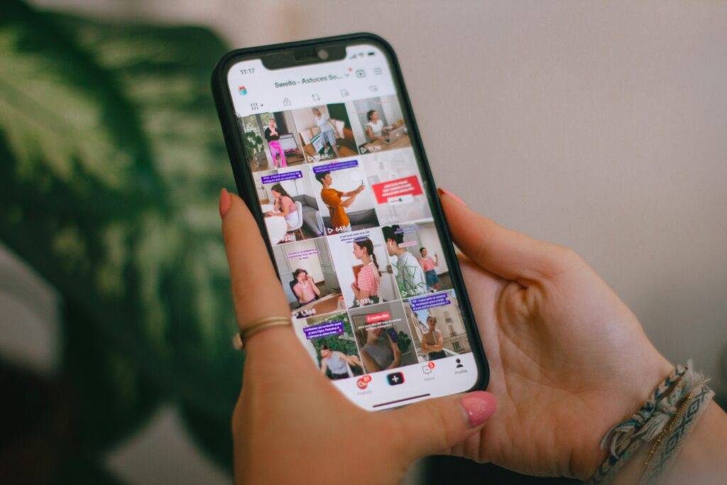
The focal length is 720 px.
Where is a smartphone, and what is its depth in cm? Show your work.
Location: (346, 229)
Edges: (282, 45), (424, 397)
Span in the image = sqrt((424 - 282)**2 + (397 - 45)**2) = 380 px
Real span ~ 14.2 cm
Depth = focal length * real span / span in the image = 720 * 14.2 / 380 = 26.9 cm
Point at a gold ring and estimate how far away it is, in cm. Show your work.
Location: (258, 328)
Edges: (232, 341), (289, 316)
Span in the image = sqrt((289 - 232)**2 + (341 - 316)**2) = 62 px
Real span ~ 1.9 cm
Depth = focal length * real span / span in the image = 720 * 1.9 / 62 = 22.1 cm
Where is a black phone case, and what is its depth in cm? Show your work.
Location: (418, 148)
Edges: (232, 52), (488, 381)
Span in the image = sqrt((488 - 232)**2 + (381 - 52)**2) = 417 px
Real span ~ 15.4 cm
Depth = focal length * real span / span in the image = 720 * 15.4 / 417 = 26.6 cm
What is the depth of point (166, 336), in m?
0.334
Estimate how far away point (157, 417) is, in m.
0.338
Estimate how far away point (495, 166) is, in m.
0.367
